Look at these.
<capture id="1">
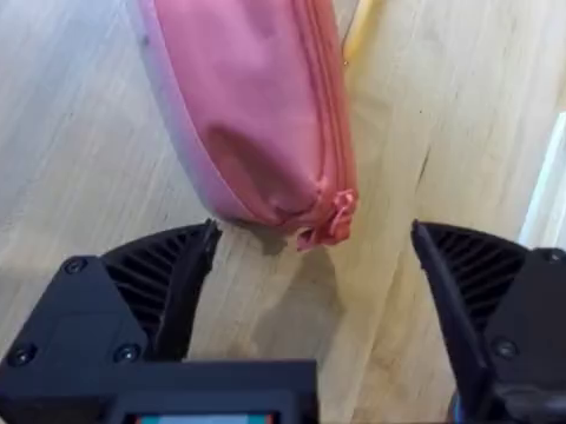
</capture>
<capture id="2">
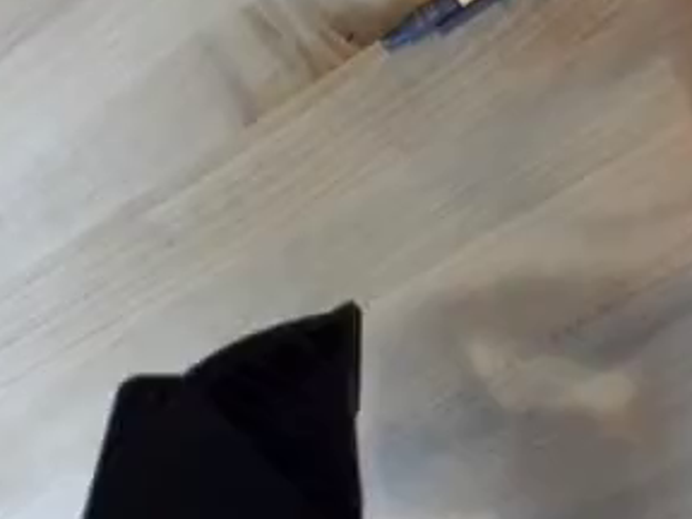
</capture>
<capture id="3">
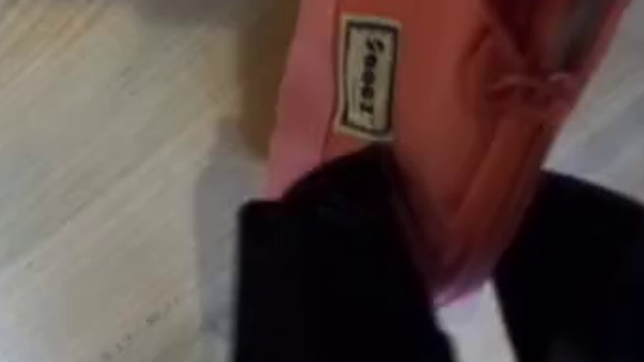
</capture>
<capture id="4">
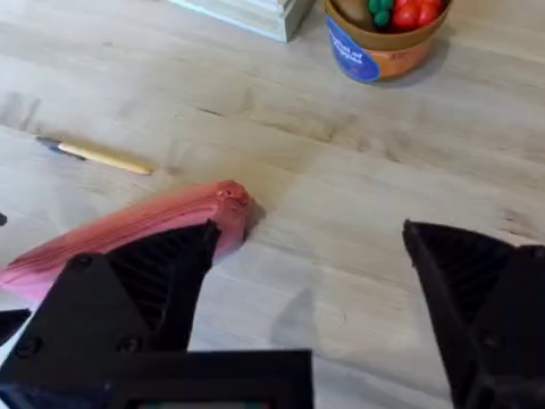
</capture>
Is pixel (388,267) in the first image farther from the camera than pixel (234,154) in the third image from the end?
No

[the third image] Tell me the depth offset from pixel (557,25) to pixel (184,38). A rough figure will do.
3 inches

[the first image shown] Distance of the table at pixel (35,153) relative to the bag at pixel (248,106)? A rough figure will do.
4 inches

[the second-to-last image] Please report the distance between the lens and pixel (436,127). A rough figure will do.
7 inches

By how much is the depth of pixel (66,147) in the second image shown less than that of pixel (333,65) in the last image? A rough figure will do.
5 inches

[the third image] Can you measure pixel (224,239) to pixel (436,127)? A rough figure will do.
4 inches

